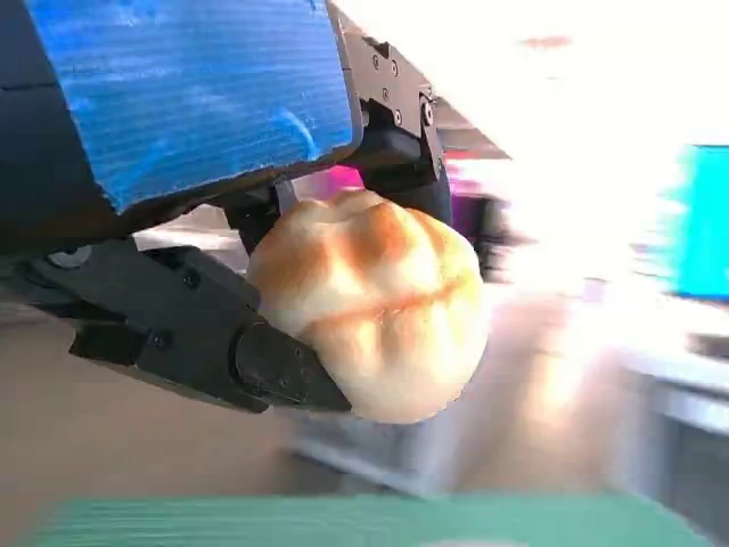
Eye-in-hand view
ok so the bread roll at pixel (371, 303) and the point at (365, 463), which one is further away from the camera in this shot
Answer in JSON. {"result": "point at (365, 463)"}
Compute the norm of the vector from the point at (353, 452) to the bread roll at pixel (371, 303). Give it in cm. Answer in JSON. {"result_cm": 115.3}
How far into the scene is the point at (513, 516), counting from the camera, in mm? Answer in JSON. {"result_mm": 430}
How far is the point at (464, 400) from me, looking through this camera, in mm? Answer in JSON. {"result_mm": 1492}
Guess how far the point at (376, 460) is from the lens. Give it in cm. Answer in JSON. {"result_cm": 113.4}
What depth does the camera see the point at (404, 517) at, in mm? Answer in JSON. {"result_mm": 410}
